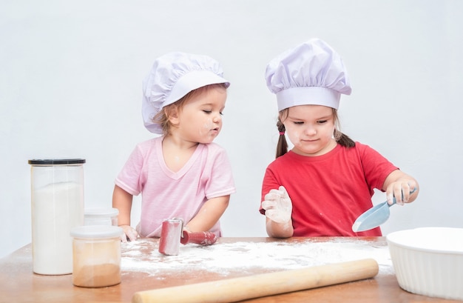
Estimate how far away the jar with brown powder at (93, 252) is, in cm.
75.4
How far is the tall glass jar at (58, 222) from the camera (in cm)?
82.1
